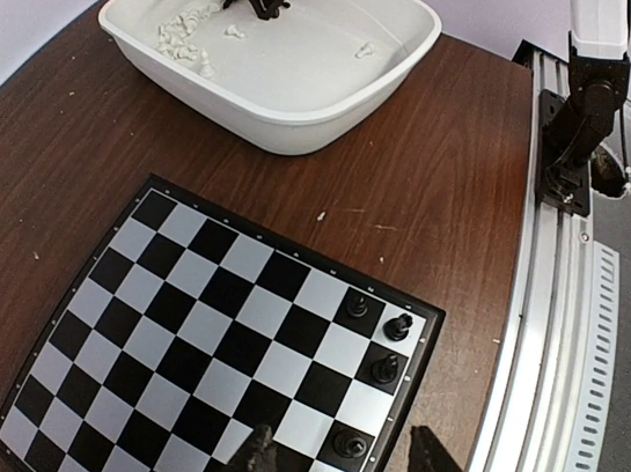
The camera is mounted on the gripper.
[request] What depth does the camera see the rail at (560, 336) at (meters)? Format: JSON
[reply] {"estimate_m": 0.292}
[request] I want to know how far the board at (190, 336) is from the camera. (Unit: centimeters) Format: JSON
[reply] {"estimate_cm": 26.6}
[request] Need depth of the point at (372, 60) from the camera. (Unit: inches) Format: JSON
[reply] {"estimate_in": 17.4}
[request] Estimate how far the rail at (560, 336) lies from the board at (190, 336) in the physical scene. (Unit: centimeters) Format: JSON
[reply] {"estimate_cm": 31.0}
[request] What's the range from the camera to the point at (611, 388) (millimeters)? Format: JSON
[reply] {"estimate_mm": 267}
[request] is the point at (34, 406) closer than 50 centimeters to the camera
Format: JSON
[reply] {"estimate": true}
